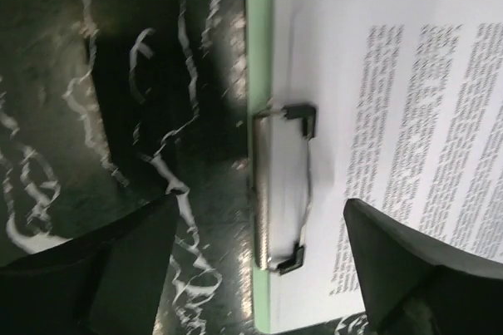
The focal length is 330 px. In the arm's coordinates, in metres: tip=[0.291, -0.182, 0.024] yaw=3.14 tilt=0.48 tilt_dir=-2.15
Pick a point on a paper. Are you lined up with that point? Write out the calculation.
Paper: at (409, 52)
Going straight down, the gripper lands at: (256, 192)
Error right in the image: about 0.070 m
Error up in the image: about 0.064 m
Image right, in the arm's axes = (cos(yaw), sin(yaw)) = (cos(3.14), sin(3.14)) = (-1.000, 0.002)
Image up, in the arm's axes = (-sin(yaw), cos(yaw)) = (-0.002, -1.000)
Move = error right * image right + error up * image up = 0.070 * (-1.000, 0.002) + 0.064 * (-0.002, -1.000) = (-0.070, -0.064) m
Goal = tip + move = (0.291, -0.182) + (-0.070, -0.064) = (0.221, -0.246) m
Distance to move = sqrt((-0.070)^2 + (-0.064)^2) = 0.095 m
Lined up (within 0.02 m)? 0.095 >= 0.02, so no
